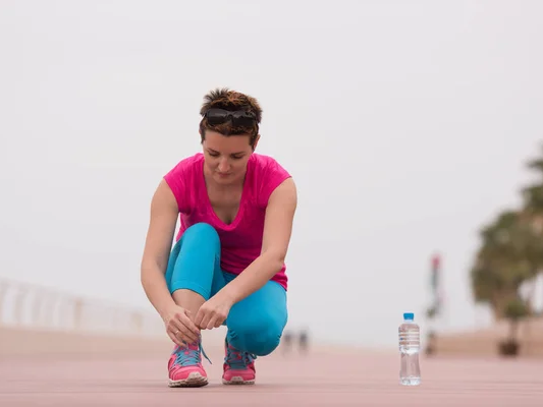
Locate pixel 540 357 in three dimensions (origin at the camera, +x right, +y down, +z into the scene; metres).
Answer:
(7.86, 4.51, 29.68)

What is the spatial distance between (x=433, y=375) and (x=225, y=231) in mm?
4738

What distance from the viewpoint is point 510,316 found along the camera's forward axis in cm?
3687

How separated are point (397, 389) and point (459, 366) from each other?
30.6ft

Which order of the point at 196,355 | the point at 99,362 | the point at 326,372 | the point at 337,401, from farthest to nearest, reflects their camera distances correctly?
1. the point at 99,362
2. the point at 326,372
3. the point at 196,355
4. the point at 337,401

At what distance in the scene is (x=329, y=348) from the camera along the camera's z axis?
55061 millimetres

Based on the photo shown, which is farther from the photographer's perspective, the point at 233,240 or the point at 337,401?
the point at 233,240

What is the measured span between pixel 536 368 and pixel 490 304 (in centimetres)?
6356

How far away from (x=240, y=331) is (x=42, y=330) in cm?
1199

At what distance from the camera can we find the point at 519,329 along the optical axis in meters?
42.4

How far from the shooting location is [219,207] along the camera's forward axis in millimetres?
5402

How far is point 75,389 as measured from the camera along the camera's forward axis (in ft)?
18.0

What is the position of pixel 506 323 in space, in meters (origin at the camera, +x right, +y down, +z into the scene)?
(12.46, 6.34, 53.78)

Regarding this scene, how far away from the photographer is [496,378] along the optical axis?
8.74 m

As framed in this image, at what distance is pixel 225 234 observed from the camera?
5402 millimetres

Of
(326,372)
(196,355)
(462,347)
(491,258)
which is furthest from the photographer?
(491,258)

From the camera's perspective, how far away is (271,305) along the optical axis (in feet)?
17.5

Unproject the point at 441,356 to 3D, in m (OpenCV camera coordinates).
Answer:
(5.54, 4.99, 33.06)

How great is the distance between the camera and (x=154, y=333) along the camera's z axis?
102 ft

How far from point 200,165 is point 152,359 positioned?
12.9m

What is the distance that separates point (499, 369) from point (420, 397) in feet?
27.9

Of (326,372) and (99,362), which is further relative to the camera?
(99,362)

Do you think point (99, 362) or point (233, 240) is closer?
point (233, 240)
